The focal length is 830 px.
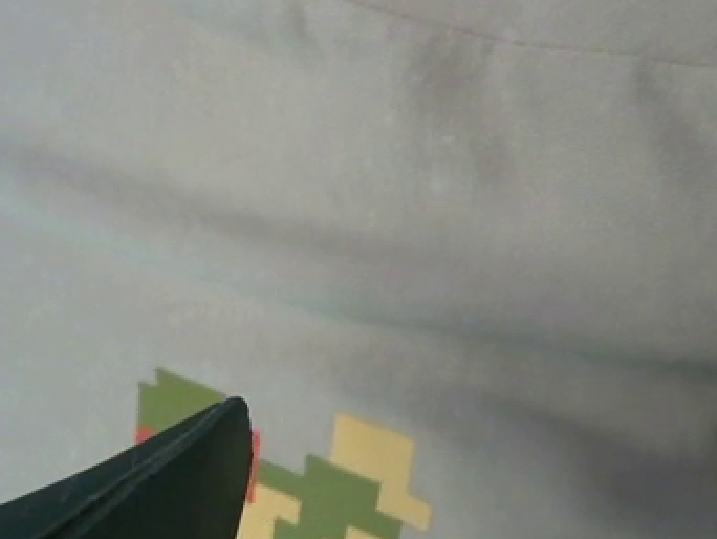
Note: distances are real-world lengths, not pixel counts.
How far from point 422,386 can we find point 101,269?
103 millimetres

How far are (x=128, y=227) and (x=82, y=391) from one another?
0.174 feet

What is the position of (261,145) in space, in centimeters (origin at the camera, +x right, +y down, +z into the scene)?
(-2.2, -2.9, 20.2)

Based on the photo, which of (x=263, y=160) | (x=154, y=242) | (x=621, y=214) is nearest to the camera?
(x=621, y=214)

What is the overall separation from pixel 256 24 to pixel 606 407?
117mm

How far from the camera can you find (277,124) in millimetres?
199

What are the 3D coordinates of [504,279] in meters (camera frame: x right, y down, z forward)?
(0.030, 0.002, 0.170)

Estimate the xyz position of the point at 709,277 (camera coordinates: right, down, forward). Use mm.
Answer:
(65, 1, 145)

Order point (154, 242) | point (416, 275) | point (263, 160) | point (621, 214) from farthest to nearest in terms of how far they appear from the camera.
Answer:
point (154, 242) > point (263, 160) > point (416, 275) > point (621, 214)

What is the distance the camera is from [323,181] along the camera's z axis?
193 millimetres

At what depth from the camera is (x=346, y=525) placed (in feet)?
0.66

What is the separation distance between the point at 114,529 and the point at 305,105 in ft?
0.38

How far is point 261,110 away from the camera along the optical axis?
201 millimetres

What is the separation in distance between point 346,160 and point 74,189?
91 millimetres

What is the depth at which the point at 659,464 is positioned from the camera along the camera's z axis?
0.507 feet

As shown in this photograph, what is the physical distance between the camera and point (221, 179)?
211 mm

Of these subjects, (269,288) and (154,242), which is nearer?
(269,288)

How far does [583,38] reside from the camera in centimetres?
15.4

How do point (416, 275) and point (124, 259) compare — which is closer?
point (416, 275)

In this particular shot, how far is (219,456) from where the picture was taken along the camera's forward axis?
135 mm

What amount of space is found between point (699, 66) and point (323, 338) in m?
0.10

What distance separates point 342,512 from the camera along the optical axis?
0.20 m

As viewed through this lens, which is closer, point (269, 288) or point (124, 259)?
point (269, 288)
